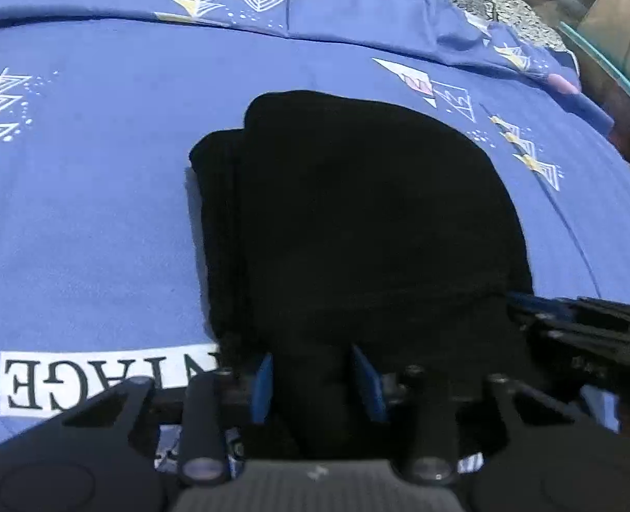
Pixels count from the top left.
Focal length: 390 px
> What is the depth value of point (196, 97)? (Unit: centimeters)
30.3 centimeters
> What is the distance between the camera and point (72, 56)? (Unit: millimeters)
292 millimeters
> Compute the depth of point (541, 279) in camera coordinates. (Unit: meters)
0.287 meters
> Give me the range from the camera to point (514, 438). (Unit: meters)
0.063 meters
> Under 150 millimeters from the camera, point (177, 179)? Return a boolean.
False
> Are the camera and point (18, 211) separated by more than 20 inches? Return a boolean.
False
